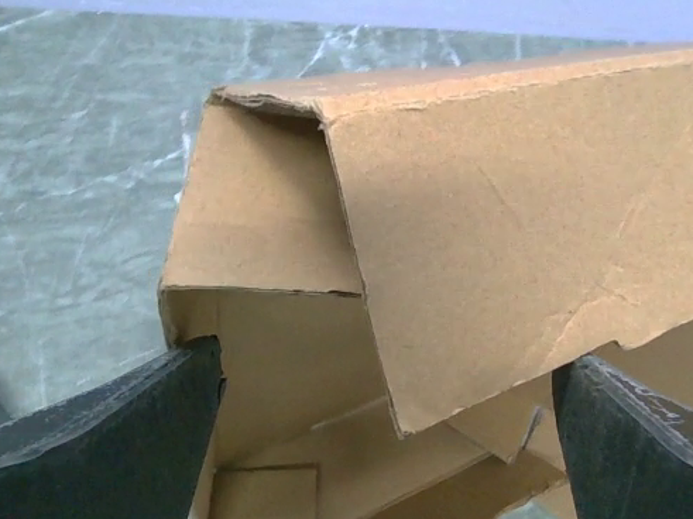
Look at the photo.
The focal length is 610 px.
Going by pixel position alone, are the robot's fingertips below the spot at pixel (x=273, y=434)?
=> no
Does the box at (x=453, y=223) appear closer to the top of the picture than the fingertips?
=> yes
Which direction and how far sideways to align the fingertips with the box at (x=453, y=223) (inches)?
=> right 0.6
